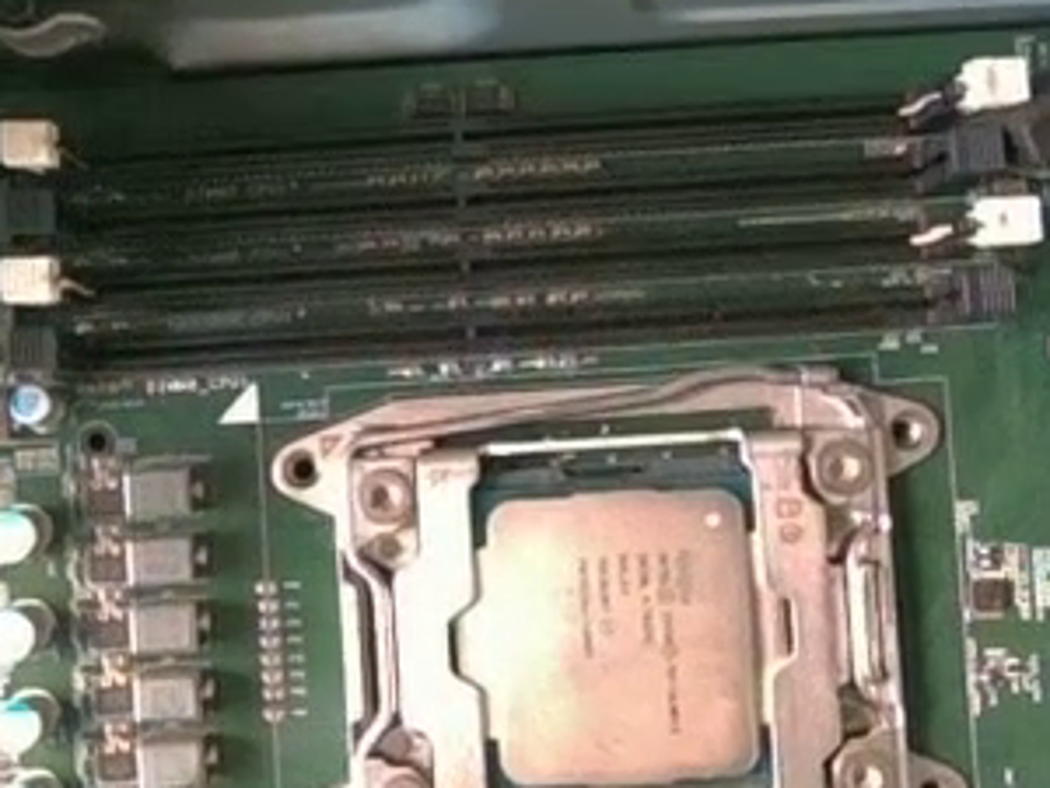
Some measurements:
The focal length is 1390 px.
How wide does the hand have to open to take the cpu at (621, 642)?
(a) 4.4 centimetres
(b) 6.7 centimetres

(a) 4.4 centimetres

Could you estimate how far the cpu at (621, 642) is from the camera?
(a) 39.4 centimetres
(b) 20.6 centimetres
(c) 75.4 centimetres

(b) 20.6 centimetres

